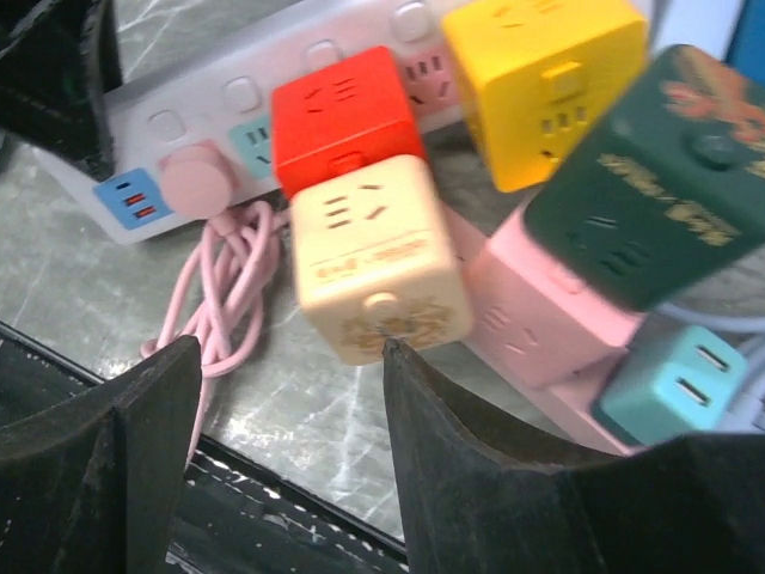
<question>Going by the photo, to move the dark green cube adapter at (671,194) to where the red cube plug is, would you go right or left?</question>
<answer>left</answer>
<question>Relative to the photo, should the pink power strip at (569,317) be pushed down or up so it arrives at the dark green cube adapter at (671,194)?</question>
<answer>up</answer>
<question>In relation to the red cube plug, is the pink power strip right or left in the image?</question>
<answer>right</answer>
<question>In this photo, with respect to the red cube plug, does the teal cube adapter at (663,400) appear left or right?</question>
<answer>right</answer>
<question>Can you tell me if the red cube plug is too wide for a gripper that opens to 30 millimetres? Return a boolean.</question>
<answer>true</answer>
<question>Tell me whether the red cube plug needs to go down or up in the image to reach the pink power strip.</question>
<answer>down</answer>
